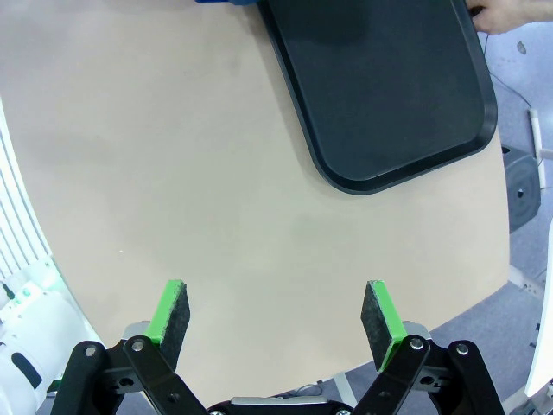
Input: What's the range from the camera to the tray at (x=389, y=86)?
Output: About 31.1 centimeters from the camera.
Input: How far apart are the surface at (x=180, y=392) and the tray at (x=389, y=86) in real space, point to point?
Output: Just about 34.1 centimeters.
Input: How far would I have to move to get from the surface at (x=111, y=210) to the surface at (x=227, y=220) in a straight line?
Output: Estimated: 13.1 centimeters.
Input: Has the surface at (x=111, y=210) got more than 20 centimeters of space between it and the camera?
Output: Yep
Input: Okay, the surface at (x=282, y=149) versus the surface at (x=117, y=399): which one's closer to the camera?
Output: I'd say the surface at (x=117, y=399).
